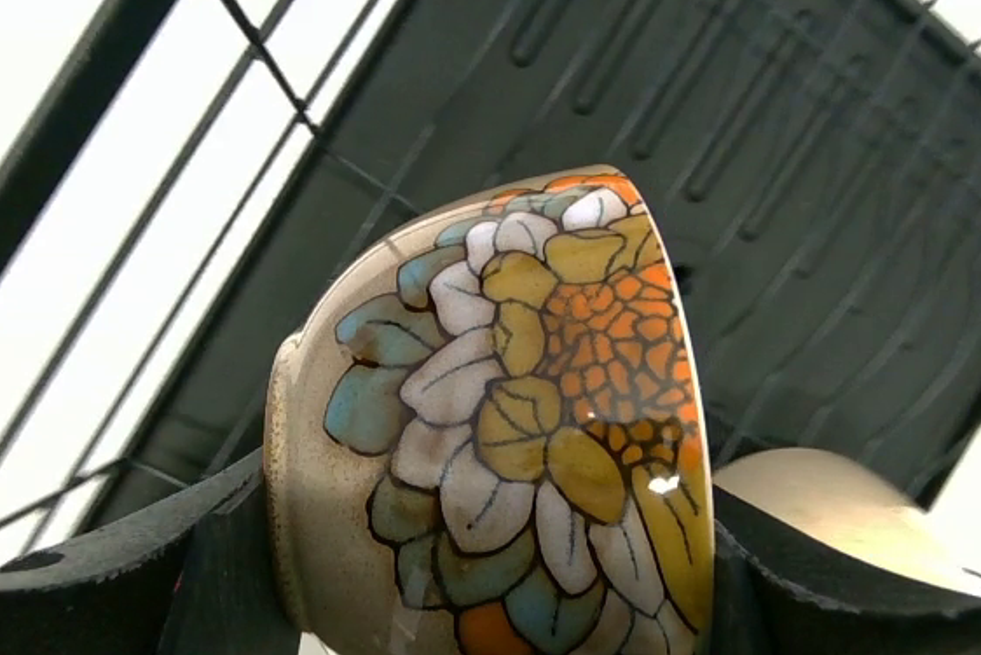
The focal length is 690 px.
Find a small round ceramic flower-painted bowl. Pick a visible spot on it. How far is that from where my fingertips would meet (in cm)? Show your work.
Where the fingertips would meet: pixel (480, 443), depth ≈ 14.9 cm
Small round ceramic flower-painted bowl: pixel (487, 479), depth ≈ 8.8 cm
Ahead = object depth - fingertip depth = 8.8 - 14.9 = -6.1 cm
Right of the fingertips ≈ 0.3 cm
Down from the fingertips ≈ -0.3 cm
Straight-line distance = sqrt(ahead^2 + right^2 + down^2) = sqrt((-6.1)^2 + 0.3^2 + (-0.3)^2) = 6.1 cm
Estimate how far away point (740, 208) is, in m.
0.28
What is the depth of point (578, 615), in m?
0.09
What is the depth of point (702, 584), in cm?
8.6
